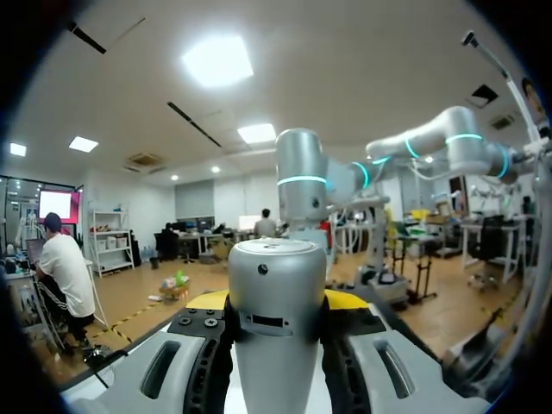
distance to the spot at pixel (x=159, y=121) minus distance to the spot at pixel (x=294, y=263): 1.98m
the spot at pixel (x=186, y=115) vs the spot at pixel (x=280, y=332) nearer: The spot at pixel (x=280, y=332)
distance the spot at pixel (x=294, y=263) to the spot at pixel (x=253, y=101): 2.58m
camera depth of the spot at pixel (x=253, y=101): 2.12m
the spot at pixel (x=285, y=144) to the spot at pixel (x=186, y=115) straight line: 2.59m
range the spot at pixel (x=159, y=121) to the spot at pixel (x=280, y=332): 3.07m
which farther the spot at pixel (x=317, y=120) or the spot at pixel (x=285, y=144): The spot at pixel (x=317, y=120)
